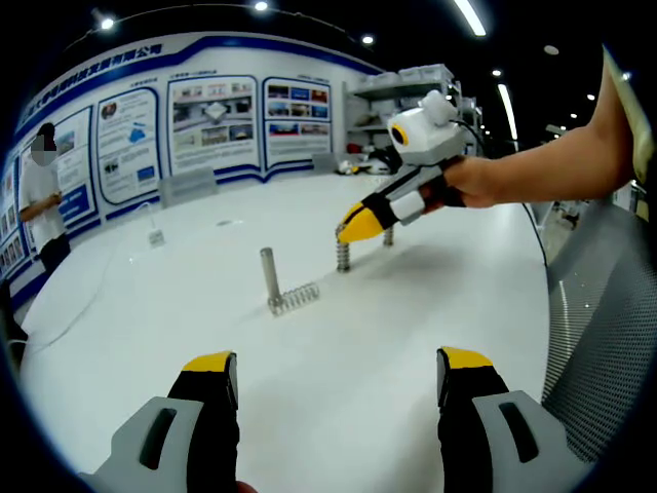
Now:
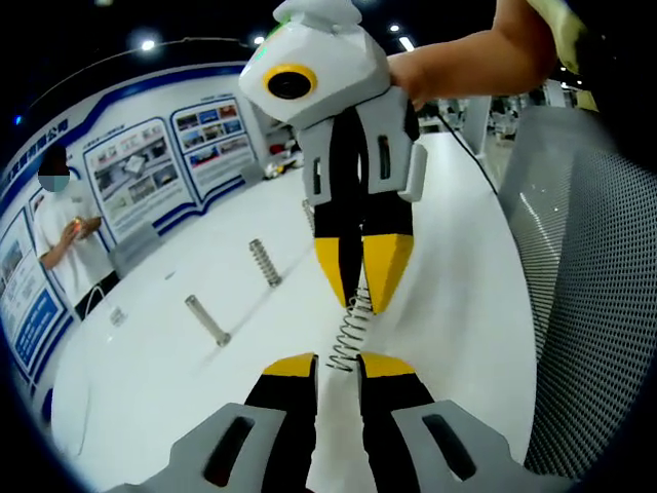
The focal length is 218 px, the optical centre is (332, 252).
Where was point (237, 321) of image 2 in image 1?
[291, 290]
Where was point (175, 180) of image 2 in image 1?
[249, 139]
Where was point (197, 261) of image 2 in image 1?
[257, 221]
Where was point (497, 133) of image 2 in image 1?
[560, 209]
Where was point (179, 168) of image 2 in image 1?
[256, 131]
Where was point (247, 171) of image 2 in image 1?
[320, 158]
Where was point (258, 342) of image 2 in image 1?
[311, 314]
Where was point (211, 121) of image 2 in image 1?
[301, 99]
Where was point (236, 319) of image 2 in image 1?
[291, 288]
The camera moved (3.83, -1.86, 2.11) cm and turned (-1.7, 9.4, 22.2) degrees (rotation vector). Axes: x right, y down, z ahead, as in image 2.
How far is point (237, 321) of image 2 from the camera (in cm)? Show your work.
Match in image 1: (291, 290)
Lens distortion: too large to triangulate
Estimated depth ≈ 20.8 cm
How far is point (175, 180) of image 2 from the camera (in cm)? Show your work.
Match in image 1: (249, 139)
Lens distortion: too large to triangulate
Estimated depth ≈ 171.1 cm
